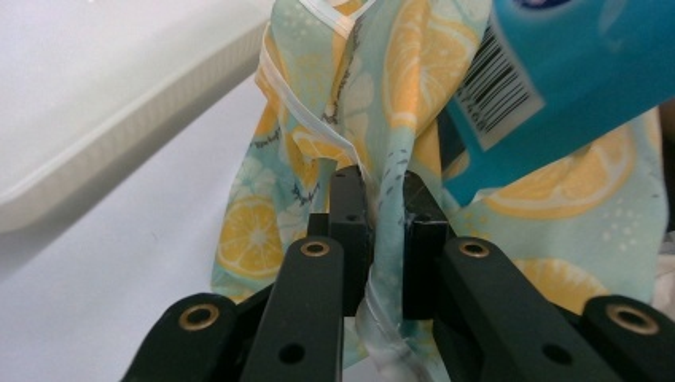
The camera sees point (381, 312) at a depth of 0.081 meters.
Measured from the camera, point (214, 236) sits behind point (276, 37) by 0.074 meters.
The straight-line distance between point (58, 350) and point (88, 172) is 0.085 meters.
In the real scene, point (276, 37) and point (214, 236) are separated by 0.123 meters, point to point.
